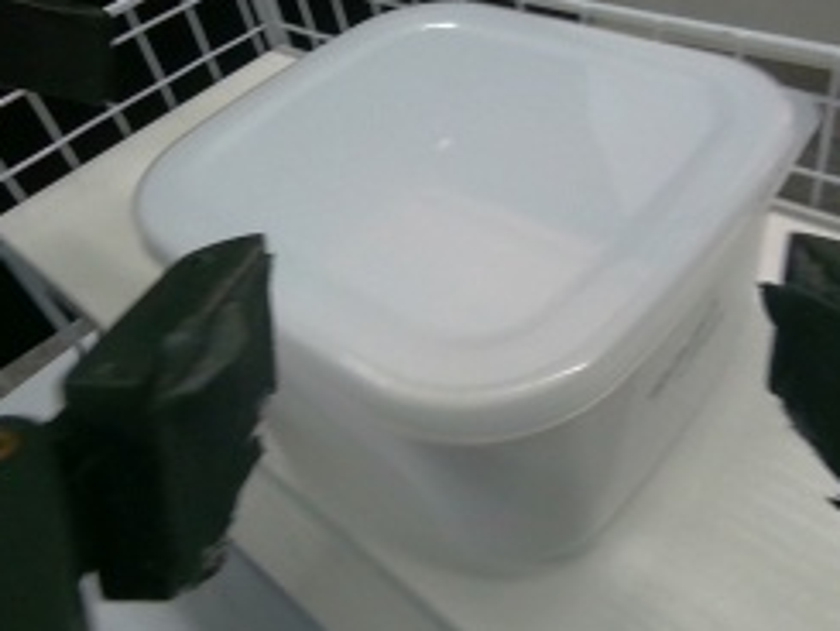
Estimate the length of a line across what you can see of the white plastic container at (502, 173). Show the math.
Real size ~ 13.5 cm
Edges: (363, 525), (521, 14)
Apparent size = sqrt((521 - 363)**2 + (525 - 14)**2) = 535 px
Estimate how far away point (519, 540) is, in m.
0.147
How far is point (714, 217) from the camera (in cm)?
13.2
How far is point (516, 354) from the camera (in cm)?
11.5
